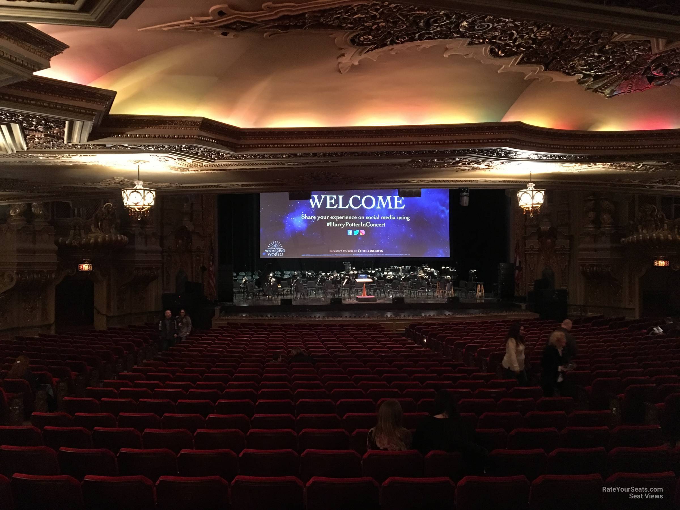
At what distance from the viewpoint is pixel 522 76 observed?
258 inches

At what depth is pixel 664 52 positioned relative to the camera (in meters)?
5.38

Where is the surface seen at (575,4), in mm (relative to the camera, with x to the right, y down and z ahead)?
(1234, -1313, 2684)

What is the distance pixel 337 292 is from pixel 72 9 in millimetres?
19015

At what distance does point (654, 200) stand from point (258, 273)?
16.4 meters

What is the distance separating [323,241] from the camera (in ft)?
73.8

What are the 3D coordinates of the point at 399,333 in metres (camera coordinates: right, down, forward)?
(1.75, 2.32, 15.10)

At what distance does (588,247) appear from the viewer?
18.8 m

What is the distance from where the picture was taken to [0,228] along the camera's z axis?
13.8m

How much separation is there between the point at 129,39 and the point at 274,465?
4.28m

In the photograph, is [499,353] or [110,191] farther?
[110,191]

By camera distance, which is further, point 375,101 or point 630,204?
point 630,204

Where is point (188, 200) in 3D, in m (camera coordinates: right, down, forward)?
(-6.10, -2.19, 20.62)

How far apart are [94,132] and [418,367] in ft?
18.2

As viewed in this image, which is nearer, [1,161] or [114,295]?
[1,161]

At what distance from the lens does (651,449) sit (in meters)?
3.84

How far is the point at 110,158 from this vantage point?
322 inches

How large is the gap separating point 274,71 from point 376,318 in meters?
11.5

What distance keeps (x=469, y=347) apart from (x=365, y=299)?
10061 mm

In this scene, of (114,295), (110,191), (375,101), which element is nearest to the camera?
(375,101)

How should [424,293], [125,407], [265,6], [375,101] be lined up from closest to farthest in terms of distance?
[265,6]
[125,407]
[375,101]
[424,293]

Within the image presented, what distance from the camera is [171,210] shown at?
787 inches

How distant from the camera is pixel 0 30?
3.80 meters
